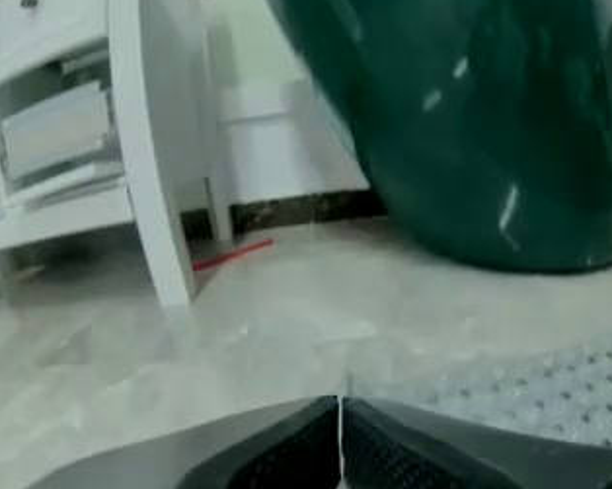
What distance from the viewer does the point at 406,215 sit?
50.0 cm

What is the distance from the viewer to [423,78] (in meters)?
0.32

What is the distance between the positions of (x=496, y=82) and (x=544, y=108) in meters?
0.07

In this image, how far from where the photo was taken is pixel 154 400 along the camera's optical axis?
0.882 feet

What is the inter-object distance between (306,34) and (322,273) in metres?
0.40

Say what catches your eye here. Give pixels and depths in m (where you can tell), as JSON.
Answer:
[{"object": "bathtub", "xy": [478, 28], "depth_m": 0.249}, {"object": "white cabinet", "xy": [49, 127]}]

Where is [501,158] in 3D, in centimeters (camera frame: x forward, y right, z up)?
(32.4, 24.9, 11.4)

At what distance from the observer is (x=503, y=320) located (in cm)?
30.0

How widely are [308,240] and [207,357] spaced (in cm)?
45.6

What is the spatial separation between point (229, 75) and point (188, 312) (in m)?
0.85

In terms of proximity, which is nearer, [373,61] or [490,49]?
[490,49]

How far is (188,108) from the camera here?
2.196 feet

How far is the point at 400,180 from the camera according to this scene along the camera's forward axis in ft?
1.48

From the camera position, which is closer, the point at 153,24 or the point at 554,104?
the point at 554,104

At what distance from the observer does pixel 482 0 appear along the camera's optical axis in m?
0.23

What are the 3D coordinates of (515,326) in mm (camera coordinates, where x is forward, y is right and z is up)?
(285, 241, -95)

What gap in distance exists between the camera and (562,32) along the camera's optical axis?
0.683 feet

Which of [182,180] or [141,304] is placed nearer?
[141,304]
